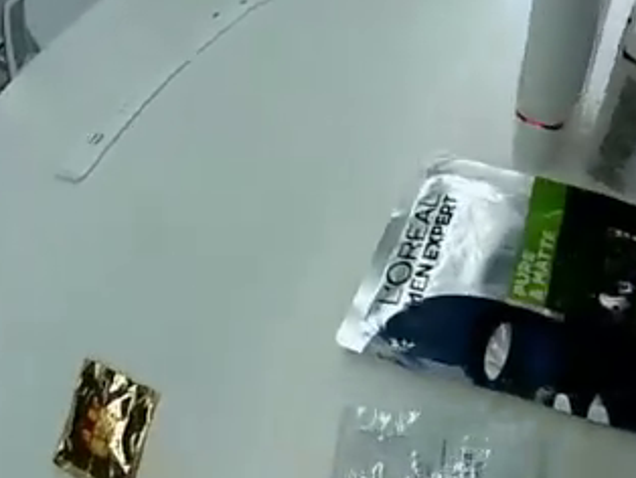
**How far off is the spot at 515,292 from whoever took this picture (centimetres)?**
Approximately 17.1 cm.

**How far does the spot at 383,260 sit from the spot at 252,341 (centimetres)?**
It comes to 7.2 cm.

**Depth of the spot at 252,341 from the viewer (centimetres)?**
Roughly 19.4 cm.

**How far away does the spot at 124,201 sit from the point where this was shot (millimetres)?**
It's 282 mm away.

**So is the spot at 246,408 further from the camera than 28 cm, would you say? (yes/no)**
No

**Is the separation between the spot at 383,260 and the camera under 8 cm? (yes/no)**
No

